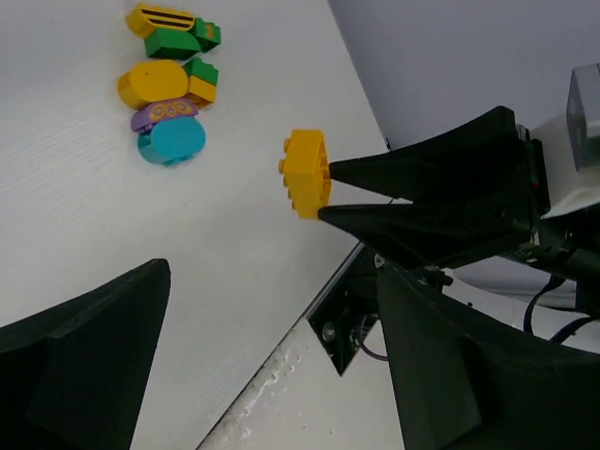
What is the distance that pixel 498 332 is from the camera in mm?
84

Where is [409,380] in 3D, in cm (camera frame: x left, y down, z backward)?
(-3.0, 4.2, -11.1)

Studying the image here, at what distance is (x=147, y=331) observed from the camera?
0.410 feet

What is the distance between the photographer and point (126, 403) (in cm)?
10.9

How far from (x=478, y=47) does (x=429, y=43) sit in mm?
73

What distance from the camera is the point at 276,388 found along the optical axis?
517 millimetres

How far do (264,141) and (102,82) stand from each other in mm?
205

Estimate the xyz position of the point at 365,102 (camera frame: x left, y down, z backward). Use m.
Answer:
(-0.112, -0.208, -0.691)

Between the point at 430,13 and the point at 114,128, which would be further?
the point at 430,13

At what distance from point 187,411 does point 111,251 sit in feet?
0.623

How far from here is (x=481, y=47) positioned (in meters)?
0.599

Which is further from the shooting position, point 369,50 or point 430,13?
point 369,50

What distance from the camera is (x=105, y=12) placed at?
382 millimetres

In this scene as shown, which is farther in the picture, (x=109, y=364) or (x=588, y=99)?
(x=588, y=99)

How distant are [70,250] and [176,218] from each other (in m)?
0.109

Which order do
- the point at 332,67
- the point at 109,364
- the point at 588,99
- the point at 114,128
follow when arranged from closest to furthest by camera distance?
the point at 109,364 < the point at 588,99 < the point at 114,128 < the point at 332,67

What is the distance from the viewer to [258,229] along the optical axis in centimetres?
50.8

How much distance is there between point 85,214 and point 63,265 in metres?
0.049

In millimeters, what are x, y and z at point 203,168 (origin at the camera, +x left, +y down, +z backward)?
(110, -64, -455)

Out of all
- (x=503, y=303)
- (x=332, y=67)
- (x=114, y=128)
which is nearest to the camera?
(x=114, y=128)

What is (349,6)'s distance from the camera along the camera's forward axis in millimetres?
666

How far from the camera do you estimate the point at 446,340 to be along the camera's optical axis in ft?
0.279

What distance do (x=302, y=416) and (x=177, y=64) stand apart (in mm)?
464
